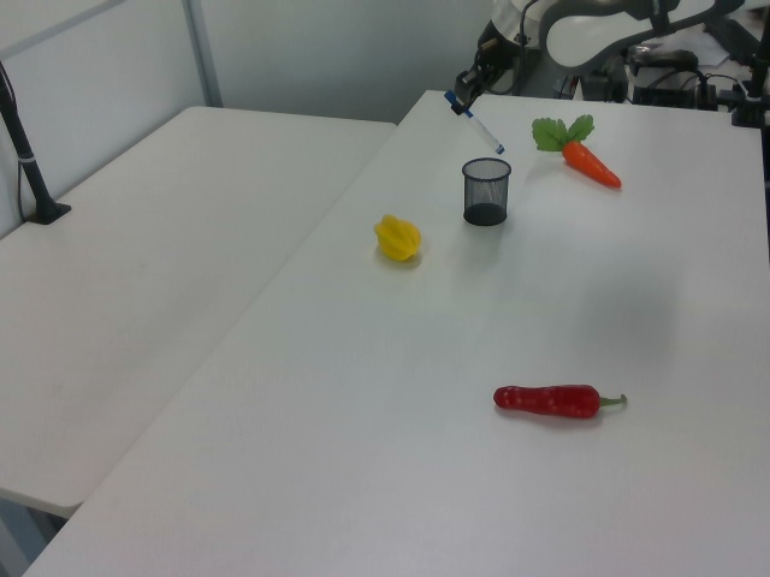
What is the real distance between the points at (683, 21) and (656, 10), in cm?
3.6
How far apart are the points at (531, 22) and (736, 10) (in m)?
0.283
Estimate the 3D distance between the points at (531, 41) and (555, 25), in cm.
13.6
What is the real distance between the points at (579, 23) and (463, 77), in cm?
24.6
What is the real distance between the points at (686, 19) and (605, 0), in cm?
10.6
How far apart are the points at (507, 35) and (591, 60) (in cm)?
17.2
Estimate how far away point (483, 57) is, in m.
1.147
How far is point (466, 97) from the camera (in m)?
1.201
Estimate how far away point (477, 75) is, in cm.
116.5
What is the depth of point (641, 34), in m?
0.930
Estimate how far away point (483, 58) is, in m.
1.148
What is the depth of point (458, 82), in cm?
117.3
